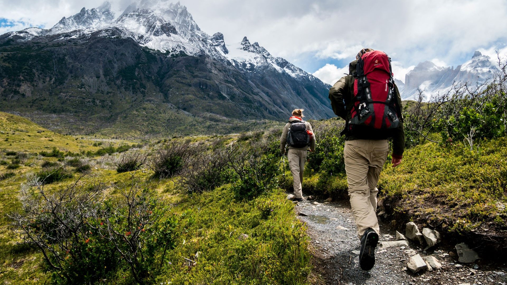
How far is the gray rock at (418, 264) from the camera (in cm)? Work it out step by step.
Edge pixels: (407, 267), (423, 260)
Actual size ≈ 21.0 cm
Size in the image = √((423 − 407)² + (267 − 260)²) = 17 px
Focal length ≈ 220 px
Depth = focal length × actual size / size in the image = 220 × 21.0 / 17 = 271.8 cm
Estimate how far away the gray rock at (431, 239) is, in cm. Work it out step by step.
Edge pixels: (424, 227), (431, 246)
Actual size ≈ 27.3 cm
Size in the image = √((431 − 424)² + (246 − 227)²) = 20 px
Depth = focal length × actual size / size in the image = 220 × 27.3 / 20 = 300.3 cm
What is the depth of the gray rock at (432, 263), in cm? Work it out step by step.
Edge pixels: (427, 256), (439, 268)
Actual size ≈ 21.0 cm
Size in the image = √((439 − 427)² + (268 − 256)²) = 17 px
Depth = focal length × actual size / size in the image = 220 × 21.0 / 17 = 271.8 cm
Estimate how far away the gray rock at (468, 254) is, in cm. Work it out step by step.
Edge pixels: (455, 245), (479, 258)
Actual size ≈ 31.3 cm
Size in the image = √((479 − 455)² + (258 − 245)²) = 27 px
Depth = focal length × actual size / size in the image = 220 × 31.3 / 27 = 255.0 cm
